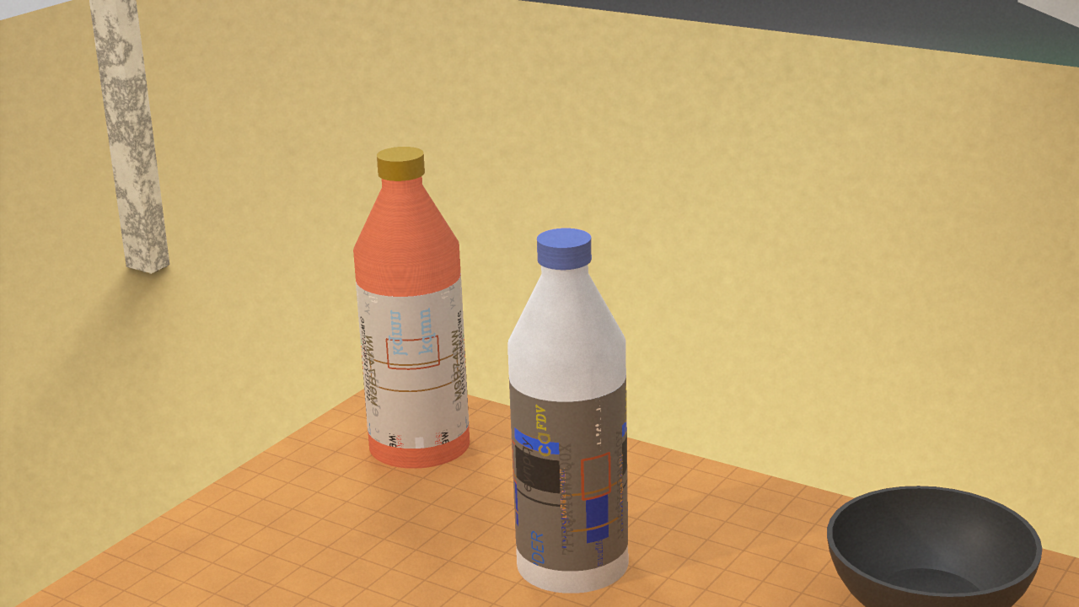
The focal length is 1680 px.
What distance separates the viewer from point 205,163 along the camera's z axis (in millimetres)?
4508

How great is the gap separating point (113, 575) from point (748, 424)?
2.124m

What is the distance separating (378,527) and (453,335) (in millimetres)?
135

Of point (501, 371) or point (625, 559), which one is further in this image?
point (501, 371)

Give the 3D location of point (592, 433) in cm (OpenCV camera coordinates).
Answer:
(2.9, 7.3, 93.7)

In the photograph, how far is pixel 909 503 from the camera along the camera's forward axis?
3.244 ft

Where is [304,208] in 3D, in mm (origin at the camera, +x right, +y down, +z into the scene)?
(-581, -235, 4156)

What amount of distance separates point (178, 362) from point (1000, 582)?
2598mm

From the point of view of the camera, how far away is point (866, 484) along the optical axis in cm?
282.4

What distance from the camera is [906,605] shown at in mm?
893

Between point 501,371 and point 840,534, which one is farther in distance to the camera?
point 501,371

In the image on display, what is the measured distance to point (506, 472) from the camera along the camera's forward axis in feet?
3.642

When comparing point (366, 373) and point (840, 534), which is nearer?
point (840, 534)

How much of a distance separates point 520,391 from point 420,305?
0.157 metres

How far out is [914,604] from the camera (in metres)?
0.890

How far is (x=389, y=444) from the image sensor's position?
43.95 inches

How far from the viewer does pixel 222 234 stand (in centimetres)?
400.6
